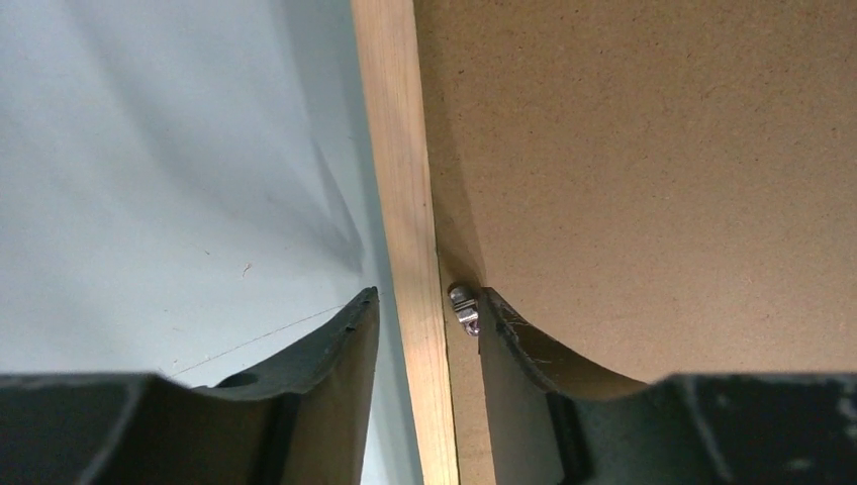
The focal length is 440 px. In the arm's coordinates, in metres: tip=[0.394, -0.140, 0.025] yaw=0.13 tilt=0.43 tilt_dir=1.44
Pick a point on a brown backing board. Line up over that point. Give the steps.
Brown backing board: pixel (641, 123)
Going straight down, the gripper lands at: (417, 291)
Offset right in the image ~ 0.071 m
Offset up in the image ~ 0.054 m
Image right, in the arm's axes = (cos(yaw), sin(yaw)) = (cos(0.13), sin(0.13)) = (0.992, 0.130)
Image up, in the arm's axes = (-sin(yaw), cos(yaw)) = (-0.130, 0.992)
Move = offset right * image right + offset up * image up = 0.071 * (0.992, 0.130) + 0.054 * (-0.130, 0.992) = (0.063, 0.063) m
New position = tip + move = (0.394, -0.140) + (0.063, 0.063) = (0.457, -0.077) m
Length of the move = sqrt(0.063**2 + 0.063**2) = 0.089 m
Lined up already (within 0.02 m)? 0.089 >= 0.02, so no
